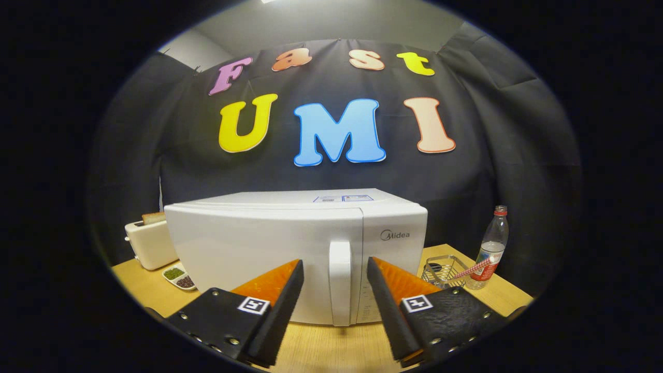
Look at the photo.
Estimate the distance from the camera to the point at [250, 170].
a) 60.4 centimeters b) 28.1 centimeters c) 13.1 centimeters
-> a
How far into the scene is the point at [396, 113], counting from the camera?
a) 35.0 centimeters b) 56.4 centimeters
-> b
Estimate the distance from the camera to the point at [284, 125].
a) 60.3 centimeters b) 28.5 centimeters c) 13.4 centimeters
-> a
What's the camera's distance to the point at [237, 297]?
a) 6.7 centimeters b) 13.8 centimeters
-> a
closer to camera: the point at [205, 141] or the point at [217, 249]?
a) the point at [205, 141] b) the point at [217, 249]
-> b
Distance of the point at [280, 116] from the lens?
a) 33.7 centimeters b) 60.2 centimeters c) 18.9 centimeters d) 10.6 centimeters
-> b
